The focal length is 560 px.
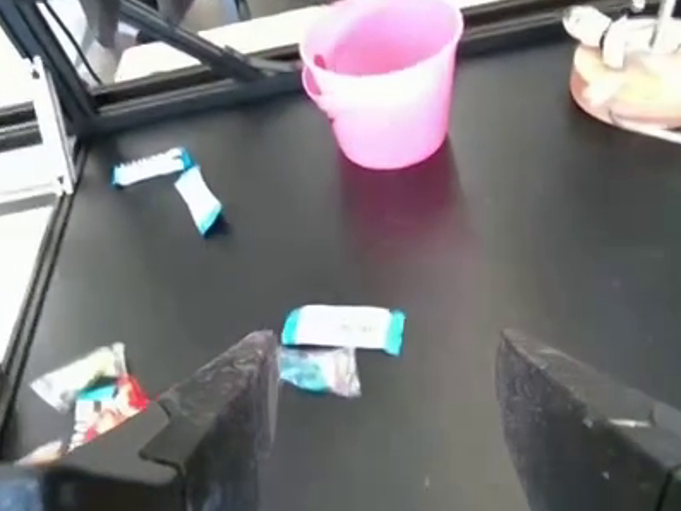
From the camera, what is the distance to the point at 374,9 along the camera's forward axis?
21.23 inches

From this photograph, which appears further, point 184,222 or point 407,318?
point 184,222

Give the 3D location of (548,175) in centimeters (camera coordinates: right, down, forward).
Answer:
(18.9, -7.2, 51.1)

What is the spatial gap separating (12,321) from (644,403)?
56.5cm

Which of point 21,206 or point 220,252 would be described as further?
point 21,206

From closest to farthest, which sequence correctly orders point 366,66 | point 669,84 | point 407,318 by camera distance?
point 407,318
point 669,84
point 366,66

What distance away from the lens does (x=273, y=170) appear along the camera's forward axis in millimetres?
584

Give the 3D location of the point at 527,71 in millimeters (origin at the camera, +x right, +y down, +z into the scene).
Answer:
(204, -201, 613)

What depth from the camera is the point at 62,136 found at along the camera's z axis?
0.624 m

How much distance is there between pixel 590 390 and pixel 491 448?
315 mm

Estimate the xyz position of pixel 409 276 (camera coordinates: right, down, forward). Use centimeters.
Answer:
(5.7, 1.8, 46.7)

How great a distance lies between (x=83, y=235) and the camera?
0.575 metres

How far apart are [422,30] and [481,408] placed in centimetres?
35.7

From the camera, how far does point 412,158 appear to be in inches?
21.42

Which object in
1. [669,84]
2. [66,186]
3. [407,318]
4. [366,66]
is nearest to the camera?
[407,318]

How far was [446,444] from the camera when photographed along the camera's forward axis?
1.223 feet

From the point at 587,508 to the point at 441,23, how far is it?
50.7 centimetres

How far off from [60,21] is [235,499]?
69.5 cm

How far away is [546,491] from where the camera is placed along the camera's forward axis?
3.38 inches

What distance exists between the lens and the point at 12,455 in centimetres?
42.2

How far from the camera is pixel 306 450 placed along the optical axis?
387mm

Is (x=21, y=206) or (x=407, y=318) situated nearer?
(x=407, y=318)

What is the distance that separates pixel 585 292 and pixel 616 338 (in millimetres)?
43
